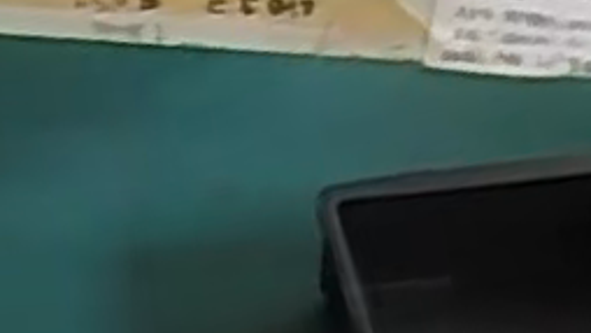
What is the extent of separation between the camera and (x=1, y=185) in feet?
2.843

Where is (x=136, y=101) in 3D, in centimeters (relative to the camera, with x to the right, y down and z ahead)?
(-9.9, -4.0, 88.8)

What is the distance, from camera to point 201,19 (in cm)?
39.7

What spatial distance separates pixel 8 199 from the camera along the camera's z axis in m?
0.867

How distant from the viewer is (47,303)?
0.856 meters

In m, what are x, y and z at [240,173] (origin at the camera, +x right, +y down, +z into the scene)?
(-0.034, 0.004, 0.893)

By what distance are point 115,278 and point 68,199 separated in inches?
2.21

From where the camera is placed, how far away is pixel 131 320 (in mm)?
868

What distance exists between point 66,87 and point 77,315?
0.141 meters

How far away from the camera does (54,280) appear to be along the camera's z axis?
33.89 inches

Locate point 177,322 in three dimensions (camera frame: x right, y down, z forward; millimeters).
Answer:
(-72, 95, 874)

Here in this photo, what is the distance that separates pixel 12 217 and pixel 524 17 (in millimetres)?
532

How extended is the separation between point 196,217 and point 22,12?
0.494m

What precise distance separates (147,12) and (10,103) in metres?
0.494

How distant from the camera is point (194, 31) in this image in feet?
1.316

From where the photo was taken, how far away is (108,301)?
2.840 feet

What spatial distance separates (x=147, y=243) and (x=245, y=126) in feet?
0.311

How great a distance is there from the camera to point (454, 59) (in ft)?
1.323
